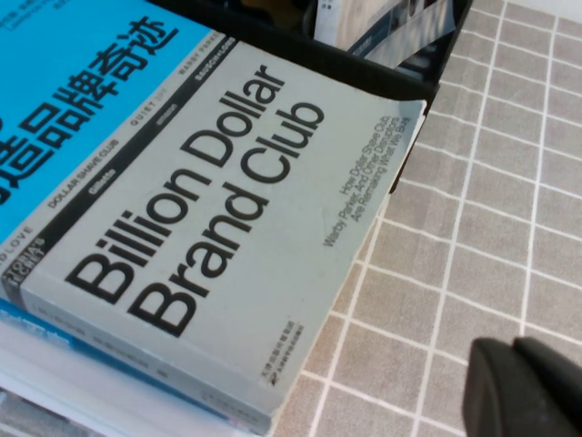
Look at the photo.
Between point column 404, row 192 and point column 46, row 155, how far is it in cm?

approximately 23.3 centimetres

Give me the range from the camera to point column 46, row 155. Measure in cm.

approximately 24.6 centimetres

Give the depth of point column 114, row 283 relative to the camera. Measure in cm.

approximately 21.4 centimetres

When you look at this photo, can you tell me which of the two, point column 495, row 49 or point column 404, row 192, is positioned farther away from the camera that took it?

point column 495, row 49

